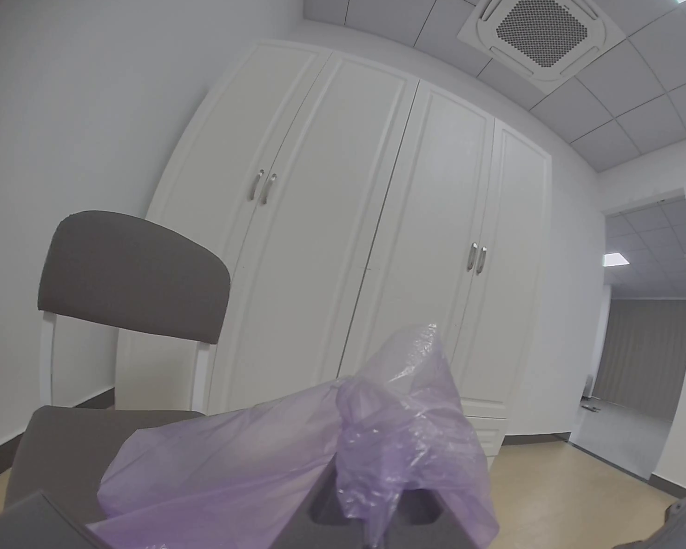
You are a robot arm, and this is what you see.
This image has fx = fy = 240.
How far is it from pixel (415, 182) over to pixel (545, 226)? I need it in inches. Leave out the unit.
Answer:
26.7
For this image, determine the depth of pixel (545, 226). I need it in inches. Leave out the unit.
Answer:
34.8
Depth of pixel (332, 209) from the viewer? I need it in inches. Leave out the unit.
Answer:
31.0
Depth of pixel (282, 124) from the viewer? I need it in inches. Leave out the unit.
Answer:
31.7
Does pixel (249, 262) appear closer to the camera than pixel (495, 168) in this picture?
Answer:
yes
